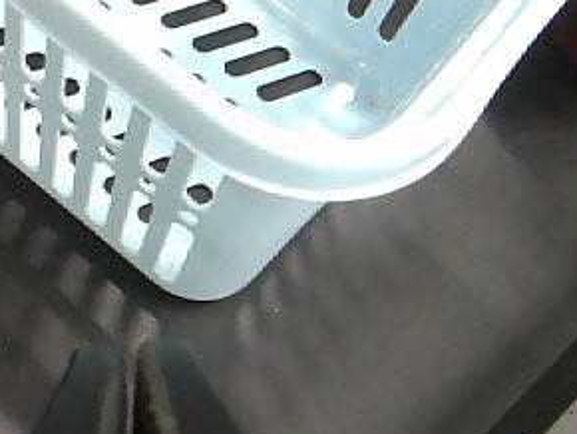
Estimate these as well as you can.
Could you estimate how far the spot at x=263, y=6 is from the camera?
The spot at x=263, y=6 sits about 44.0 centimeters away.
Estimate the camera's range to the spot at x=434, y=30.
40.1 centimeters.
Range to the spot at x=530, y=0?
29.5 centimeters.
